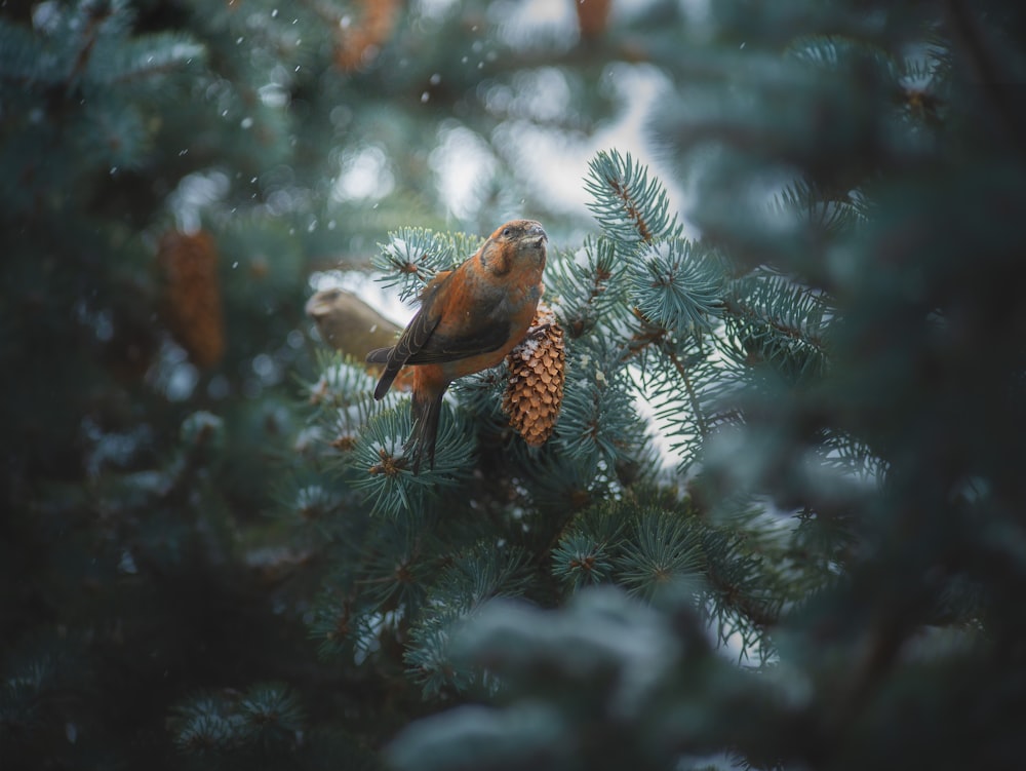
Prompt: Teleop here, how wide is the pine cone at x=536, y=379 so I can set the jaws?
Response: 3.1 cm

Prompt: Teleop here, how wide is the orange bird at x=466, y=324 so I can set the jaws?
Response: 6.2 cm

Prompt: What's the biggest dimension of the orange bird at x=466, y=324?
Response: 15.7 cm

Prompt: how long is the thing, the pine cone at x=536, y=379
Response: 8.1 cm

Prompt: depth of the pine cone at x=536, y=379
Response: 59.4 cm

